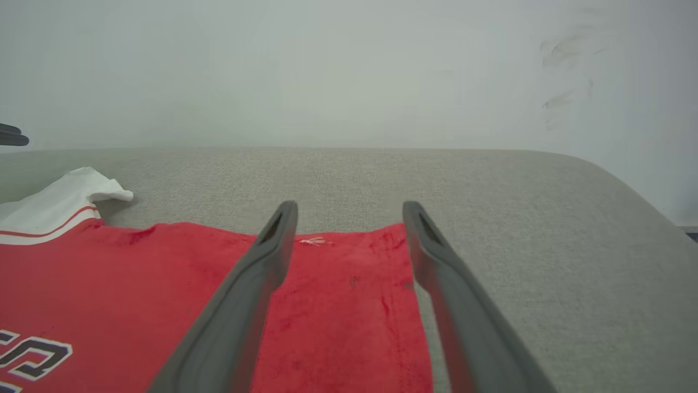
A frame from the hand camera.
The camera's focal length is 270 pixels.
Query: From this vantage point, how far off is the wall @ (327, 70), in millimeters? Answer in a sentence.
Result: The distance between the lens and the wall @ (327, 70) is 478 millimeters.
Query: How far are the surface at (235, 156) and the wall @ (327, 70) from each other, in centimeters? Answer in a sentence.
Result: distance from the surface at (235, 156) to the wall @ (327, 70) is roughly 23.2 centimeters
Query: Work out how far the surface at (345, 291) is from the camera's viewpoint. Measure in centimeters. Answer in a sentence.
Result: The camera sees the surface at (345, 291) at a depth of 18.7 centimeters.
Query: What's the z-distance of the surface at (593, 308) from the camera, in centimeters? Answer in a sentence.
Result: From the lens, the surface at (593, 308) is about 17.8 centimeters away.
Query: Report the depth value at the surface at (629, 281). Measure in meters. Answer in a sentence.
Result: In camera coordinates, the surface at (629, 281) has a depth of 0.195 meters.
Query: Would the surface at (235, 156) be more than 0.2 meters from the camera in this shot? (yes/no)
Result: Yes
